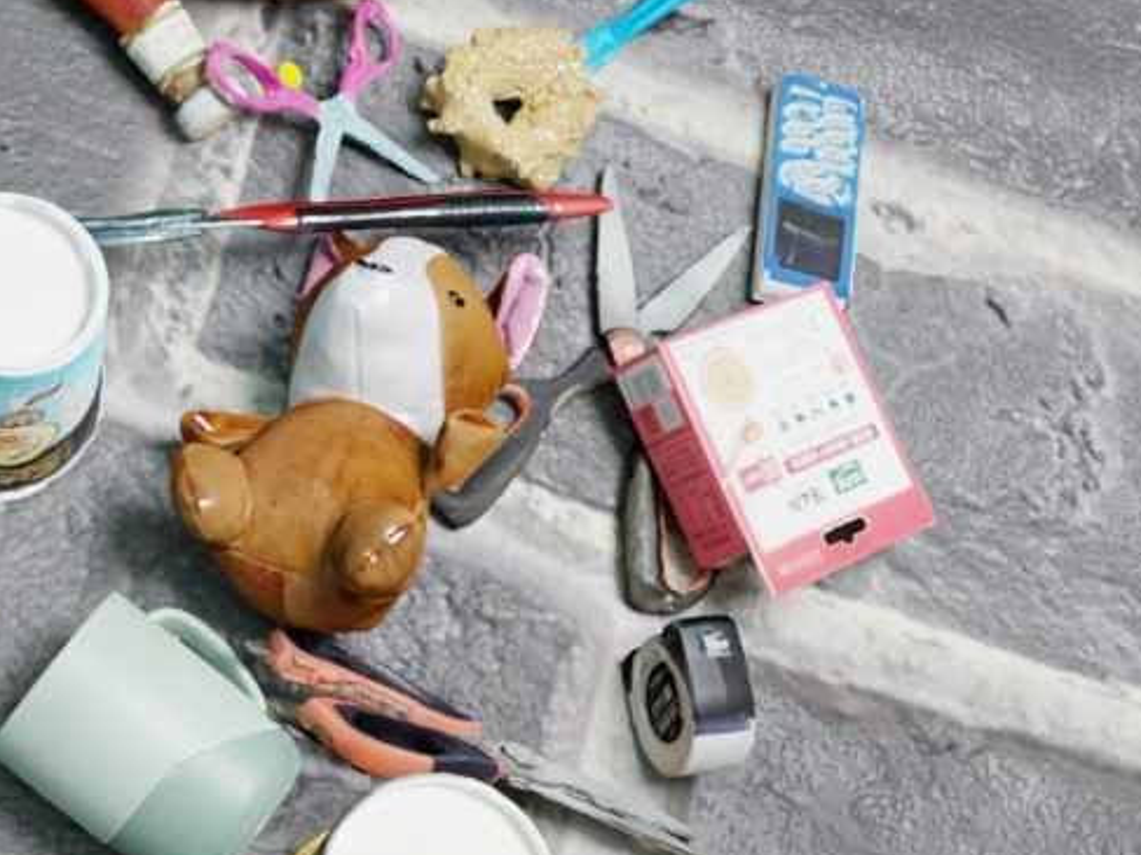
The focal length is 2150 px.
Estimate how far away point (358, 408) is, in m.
0.869
